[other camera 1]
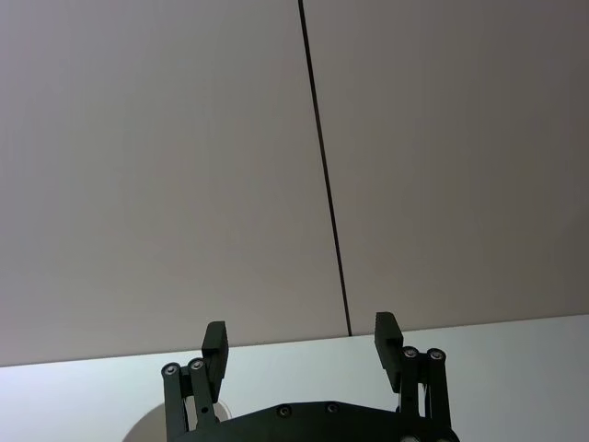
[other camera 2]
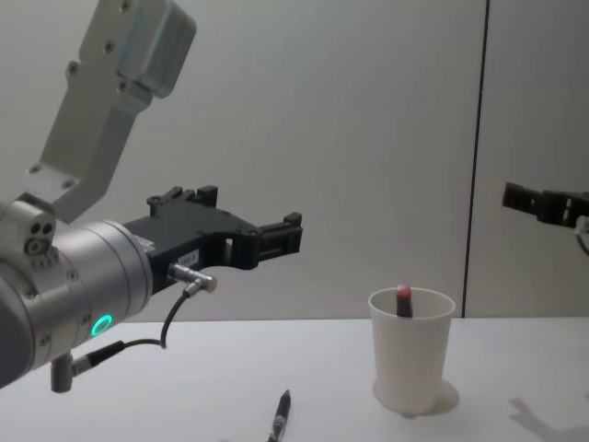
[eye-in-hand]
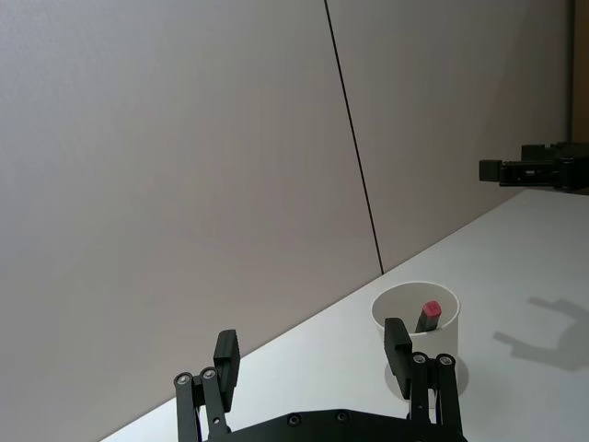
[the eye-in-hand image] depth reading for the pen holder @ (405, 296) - 38.7 centimetres
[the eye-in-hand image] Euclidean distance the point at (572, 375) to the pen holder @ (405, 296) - 18.5 centimetres
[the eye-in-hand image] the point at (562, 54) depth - 75.5 centimetres
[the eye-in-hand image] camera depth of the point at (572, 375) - 36.9 centimetres
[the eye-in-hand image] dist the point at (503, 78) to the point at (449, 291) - 53.4 centimetres
